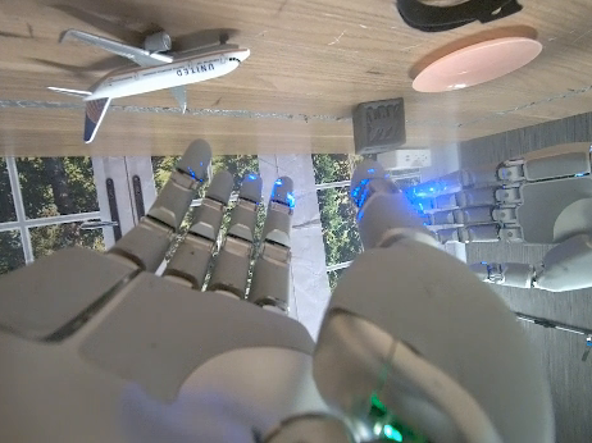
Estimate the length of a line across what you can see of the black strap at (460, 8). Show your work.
Actual size ≈ 7.3 cm
Endpoints: (397, 8), (522, 8)
Size in the image = 522 − 397 = 125 px
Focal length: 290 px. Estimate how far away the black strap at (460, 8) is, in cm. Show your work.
Distance from the camera = focal length × actual size / size in the image = 290 × 7.3 / 125 = 16.9 cm
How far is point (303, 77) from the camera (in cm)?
27.2
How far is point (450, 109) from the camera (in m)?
0.44
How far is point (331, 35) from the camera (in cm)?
20.6
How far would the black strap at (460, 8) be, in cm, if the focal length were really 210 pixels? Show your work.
Distance from the camera = focal length × actual size / size in the image = 210 × 7.3 / 125 = 12.3 cm
